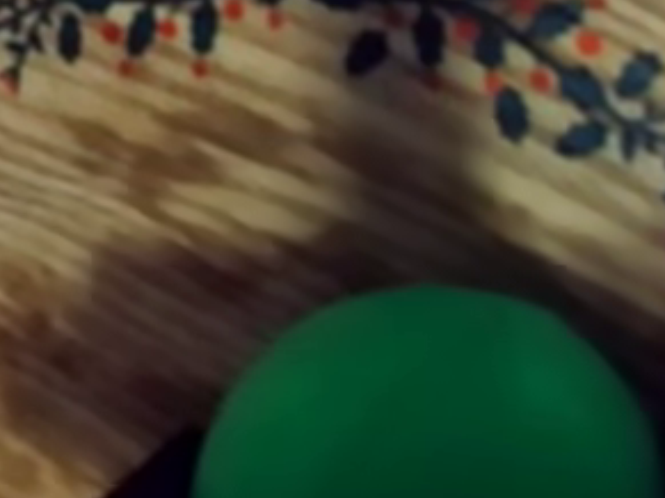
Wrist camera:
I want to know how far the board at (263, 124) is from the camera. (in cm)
13.4
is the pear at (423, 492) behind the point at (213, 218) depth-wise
No
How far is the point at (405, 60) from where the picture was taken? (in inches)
4.8
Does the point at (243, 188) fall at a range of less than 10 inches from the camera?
Yes
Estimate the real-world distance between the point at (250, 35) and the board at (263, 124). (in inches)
0.5
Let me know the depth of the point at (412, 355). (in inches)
3.8
